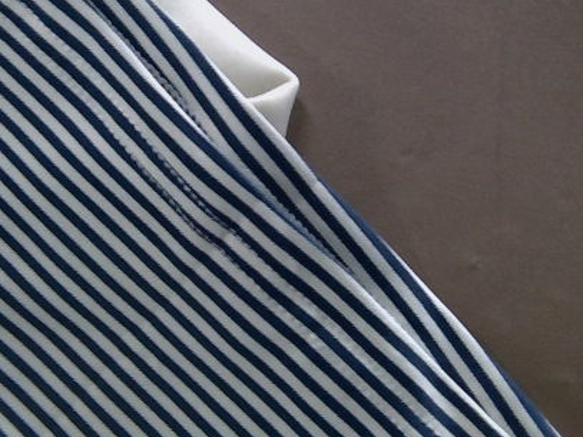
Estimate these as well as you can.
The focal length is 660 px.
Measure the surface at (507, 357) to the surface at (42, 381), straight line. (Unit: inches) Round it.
around 5 in

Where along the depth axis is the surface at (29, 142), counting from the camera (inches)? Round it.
around 7 in

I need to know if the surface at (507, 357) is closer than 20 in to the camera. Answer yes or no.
yes

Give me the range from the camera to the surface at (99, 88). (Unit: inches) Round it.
around 7 in

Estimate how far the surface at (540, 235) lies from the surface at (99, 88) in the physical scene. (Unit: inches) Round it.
around 5 in

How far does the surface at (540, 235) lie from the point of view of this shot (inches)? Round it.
around 7 in

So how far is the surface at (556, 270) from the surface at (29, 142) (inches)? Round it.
around 6 in

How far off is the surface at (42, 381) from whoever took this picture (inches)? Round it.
around 7 in

